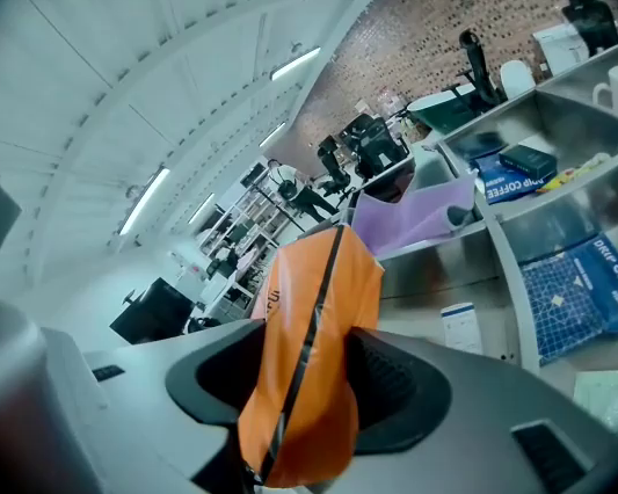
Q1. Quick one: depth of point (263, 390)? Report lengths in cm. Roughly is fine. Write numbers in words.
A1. eight centimetres

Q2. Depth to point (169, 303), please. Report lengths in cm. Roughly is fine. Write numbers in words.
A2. two hundred eight centimetres

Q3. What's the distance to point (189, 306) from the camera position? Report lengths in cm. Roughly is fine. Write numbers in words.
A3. two hundred thirty-two centimetres

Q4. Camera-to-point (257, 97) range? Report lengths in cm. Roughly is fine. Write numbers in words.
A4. two hundred ninety-one centimetres

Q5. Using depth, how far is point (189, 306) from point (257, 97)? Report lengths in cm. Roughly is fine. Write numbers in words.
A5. four hundred fifteen centimetres

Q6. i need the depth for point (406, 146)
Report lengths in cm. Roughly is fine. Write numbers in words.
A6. one hundred ninety centimetres

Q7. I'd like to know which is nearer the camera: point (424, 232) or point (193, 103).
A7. point (424, 232)

